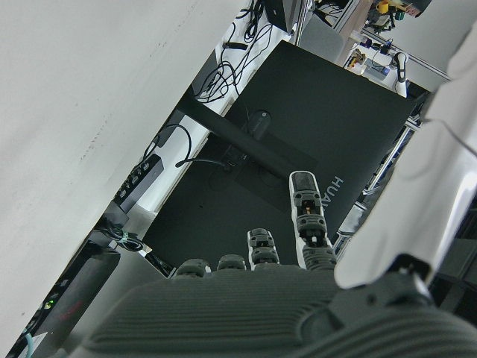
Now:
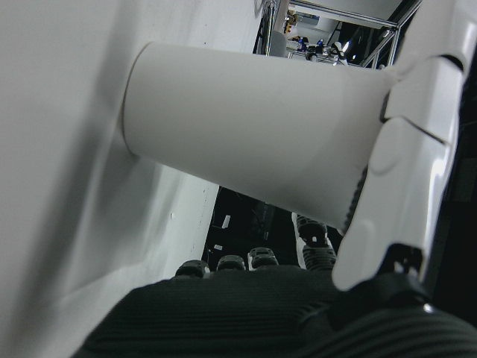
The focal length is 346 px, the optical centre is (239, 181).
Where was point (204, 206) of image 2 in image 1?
[190, 13]
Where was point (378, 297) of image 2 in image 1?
on the gripper
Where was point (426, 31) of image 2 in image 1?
out of view
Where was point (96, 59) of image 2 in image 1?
out of view
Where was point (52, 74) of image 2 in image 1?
out of view
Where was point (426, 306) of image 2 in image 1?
on the gripper
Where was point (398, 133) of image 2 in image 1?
moved
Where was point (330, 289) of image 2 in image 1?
on the gripper
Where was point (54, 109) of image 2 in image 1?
out of view
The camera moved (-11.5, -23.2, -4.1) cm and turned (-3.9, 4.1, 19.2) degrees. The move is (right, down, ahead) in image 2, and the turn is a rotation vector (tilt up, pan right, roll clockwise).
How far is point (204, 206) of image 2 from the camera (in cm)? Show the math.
In image 1: (190, 13)
Lens distortion: small
With the camera's turn undone = (190, 13) rotated by (3.9, -4.1, -19.2) degrees = (103, 11)
Disparity in y = 11 - 206 = -195 px
Pixels from centre = 11 - 181 = -170 px
Depth = (focal length · move down - pixels from centre · move ahead) / disparity = (346 · (-23.2) - (-170) · (-4.1)) / (-195) = (-8027.2 - 697) / (-195) = -8724.2 / (-195) = 44.7 cm
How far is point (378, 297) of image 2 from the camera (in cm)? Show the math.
In image 1: it moves with the camera, so can't triangulate
Depth by eye ≈ 7.1 cm
